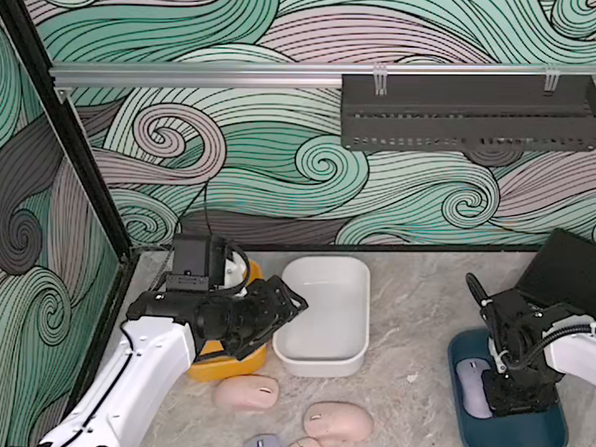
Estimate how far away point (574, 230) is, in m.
1.248
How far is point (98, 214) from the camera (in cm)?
117.9
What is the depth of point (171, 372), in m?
0.579
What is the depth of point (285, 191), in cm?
118.3
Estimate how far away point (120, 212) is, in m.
1.208
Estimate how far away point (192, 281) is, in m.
0.683
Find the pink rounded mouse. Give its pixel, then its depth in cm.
(336, 422), 95.2 cm
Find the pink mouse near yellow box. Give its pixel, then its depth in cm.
(233, 392), 100.1 cm
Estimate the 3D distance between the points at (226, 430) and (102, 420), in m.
0.506
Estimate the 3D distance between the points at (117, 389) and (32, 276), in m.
0.572
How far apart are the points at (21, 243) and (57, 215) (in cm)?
11.9
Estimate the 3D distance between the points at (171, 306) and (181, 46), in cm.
54.5
